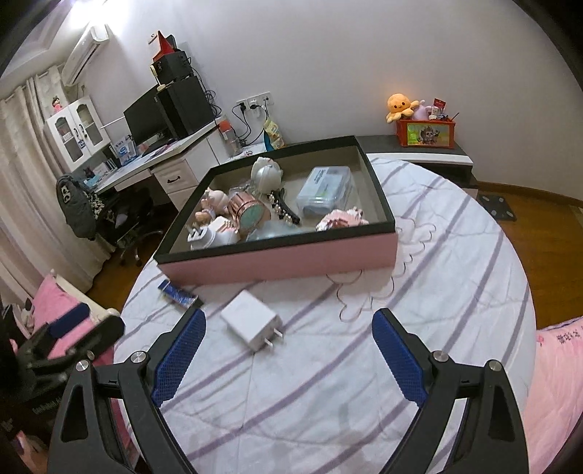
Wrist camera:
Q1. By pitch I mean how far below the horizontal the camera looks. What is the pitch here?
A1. 41 degrees

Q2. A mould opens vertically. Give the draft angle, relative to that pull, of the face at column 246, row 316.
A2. 89 degrees

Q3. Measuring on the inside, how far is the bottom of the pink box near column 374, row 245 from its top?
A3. 5 centimeters

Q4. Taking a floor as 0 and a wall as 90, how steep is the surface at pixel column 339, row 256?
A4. 88 degrees

